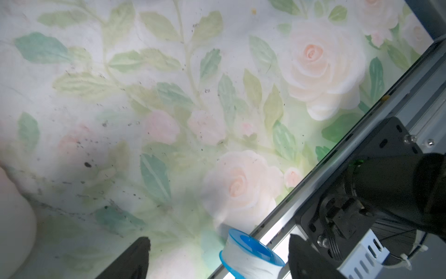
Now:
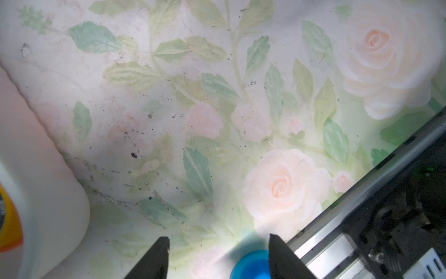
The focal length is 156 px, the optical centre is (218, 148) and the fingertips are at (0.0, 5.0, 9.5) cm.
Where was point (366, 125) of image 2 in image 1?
[309, 125]
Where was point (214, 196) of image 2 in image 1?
[173, 199]
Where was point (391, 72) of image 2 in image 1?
[327, 80]
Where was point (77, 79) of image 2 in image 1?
[23, 90]
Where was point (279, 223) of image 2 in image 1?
[237, 220]
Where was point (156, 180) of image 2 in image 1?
[112, 188]
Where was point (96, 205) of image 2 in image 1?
[45, 220]
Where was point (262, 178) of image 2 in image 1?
[219, 179]
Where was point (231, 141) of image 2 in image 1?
[188, 145]
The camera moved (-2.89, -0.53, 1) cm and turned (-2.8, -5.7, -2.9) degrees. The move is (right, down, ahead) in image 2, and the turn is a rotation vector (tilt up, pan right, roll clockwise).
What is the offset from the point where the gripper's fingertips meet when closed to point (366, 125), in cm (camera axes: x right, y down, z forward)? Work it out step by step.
Same point in image 1: (309, 125)
Lens distortion: small
With the camera's turn undone = (309, 125) rotated by (2.8, 5.7, 2.9) degrees = (333, 121)
Disparity in x = 333 − 366 = -33 px
Pixels from centre = 333 − 218 = 115 px
Depth = (focal length × move right − pixels from centre × move ahead) ÷ disparity = (156 × (-2.89) − 115 × 1) ÷ (-33) = (-450.84 − 115) ÷ (-33) = -565.84 ÷ (-33) = 17.1 cm
Right of the camera = (x − centre x) × depth ÷ focal length = (366 − 218) × 17.1 ÷ 156 = 16.2 cm
Down from the camera = (y − centre y) × depth ÷ focal length = (125 − 148) × 17.1 ÷ 156 = -2.5 cm
From the fingertips = (right, down, depth) − fingertips = (16.2, -2.5, 17.1) − (0.0, 5.0, 9.5) = (16.2, -7.5, 7.6) cm
Between the fingers? no
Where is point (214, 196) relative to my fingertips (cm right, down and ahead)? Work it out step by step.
Same point in image 1: (173, 199)
Lens distortion: small
With the camera's turn undone = (173, 199) rotated by (2.8, 5.7, 2.9) degrees = (188, 188)
Disparity in x = 188 − 214 = -26 px
Pixels from centre = 188 − 218 = -30 px
Depth = (focal length × move right − pixels from centre × move ahead) ÷ disparity = (156 × (-2.89) − (-30) × 1) ÷ (-26) = (-450.84 − (-30)) ÷ (-26) = -420.84 ÷ (-26) = 16.2 cm
Right of the camera ≈ -0.3 cm
Down from the camera ≈ 4.6 cm
From the fingertips = (right, down, depth) − fingertips = (-0.3, 4.6, 16.2) − (0.0, 5.0, 9.5) = (-0.3, -0.4, 6.7) cm
Between the fingers? no
